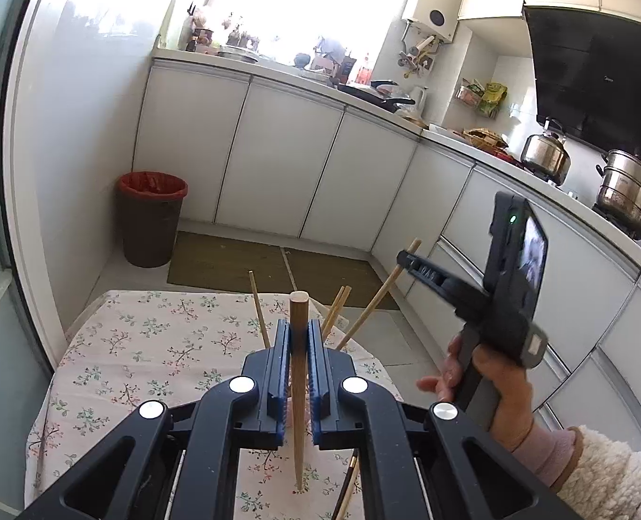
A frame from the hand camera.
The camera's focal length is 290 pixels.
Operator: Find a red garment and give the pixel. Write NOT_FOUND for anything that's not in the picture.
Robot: NOT_FOUND
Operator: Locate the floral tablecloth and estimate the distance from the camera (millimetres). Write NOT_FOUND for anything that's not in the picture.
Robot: (150, 354), 403 mm
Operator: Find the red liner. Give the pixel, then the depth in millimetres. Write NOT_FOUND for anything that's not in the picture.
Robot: (152, 183), 963 mm
